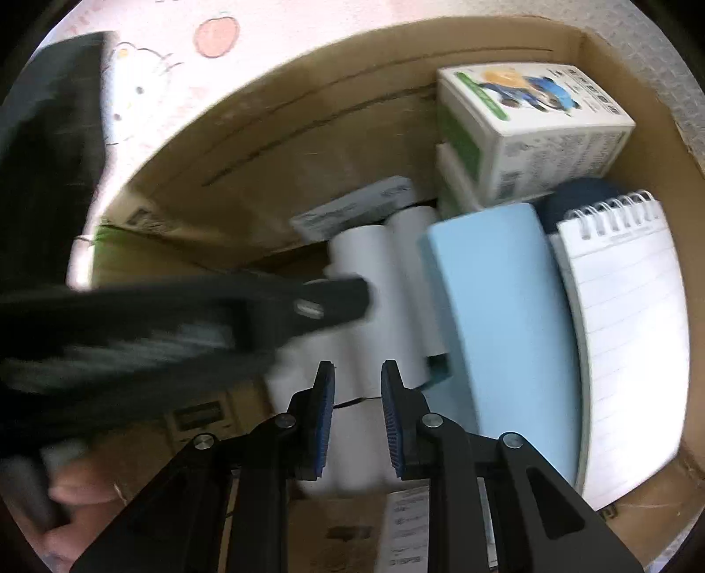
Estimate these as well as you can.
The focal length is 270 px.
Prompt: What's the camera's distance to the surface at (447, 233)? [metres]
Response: Approx. 0.110 metres.

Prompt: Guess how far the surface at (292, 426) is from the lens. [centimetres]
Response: Approx. 7.5 centimetres.

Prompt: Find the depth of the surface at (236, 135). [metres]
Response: Approx. 0.100 metres.

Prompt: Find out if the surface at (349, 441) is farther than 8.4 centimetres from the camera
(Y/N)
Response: Y.

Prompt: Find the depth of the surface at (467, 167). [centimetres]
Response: Approx. 10.8 centimetres.

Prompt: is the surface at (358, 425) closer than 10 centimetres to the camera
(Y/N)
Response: N.

